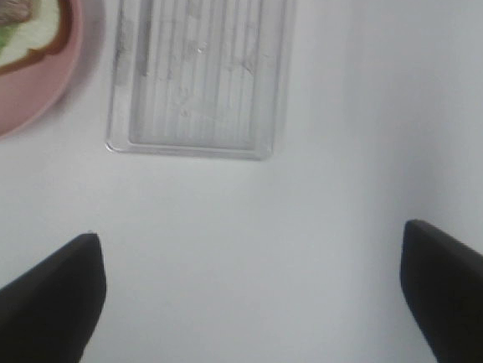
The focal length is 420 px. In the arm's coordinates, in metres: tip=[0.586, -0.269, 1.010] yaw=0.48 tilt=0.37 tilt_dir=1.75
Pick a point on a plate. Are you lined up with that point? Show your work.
Plate: at (15, 97)
Going straight down, the gripper lands at: (207, 180)
Error right in the picture ≈ -0.163 m
Error up in the picture ≈ 0.070 m
Picture right, in the arm's axes = (cos(yaw), sin(yaw)) = (cos(0.48), sin(0.48)) = (0.887, 0.462)
Picture up, in the arm's axes = (-sin(yaw), cos(yaw)) = (-0.462, 0.887)
Move = error right × picture right + error up × picture up = -0.163 × (0.887, 0.462) + 0.070 × (-0.462, 0.887) = (-0.177, -0.013) m
Goal = tip + move = (0.586, -0.269) + (-0.177, -0.013) = (0.409, -0.282) m
Length of the move = √((-0.177)² + (-0.013)²) = 0.177 m
Lined up (within 0.02 m)? 0.177 ≥ 0.02, so no
